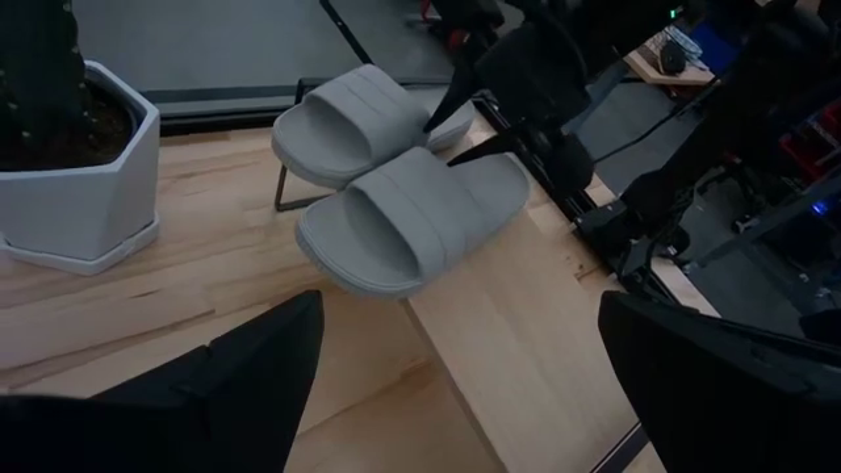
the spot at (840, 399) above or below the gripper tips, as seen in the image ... below
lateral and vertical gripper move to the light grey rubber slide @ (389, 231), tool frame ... left by 3.7 centimeters; down by 5.2 centimeters
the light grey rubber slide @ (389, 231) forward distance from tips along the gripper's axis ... 21.9 centimeters
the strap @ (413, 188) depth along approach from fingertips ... 23.7 centimeters
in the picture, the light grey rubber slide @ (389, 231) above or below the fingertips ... above
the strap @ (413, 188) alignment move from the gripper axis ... left by 1.9 centimeters; down by 2.2 centimeters
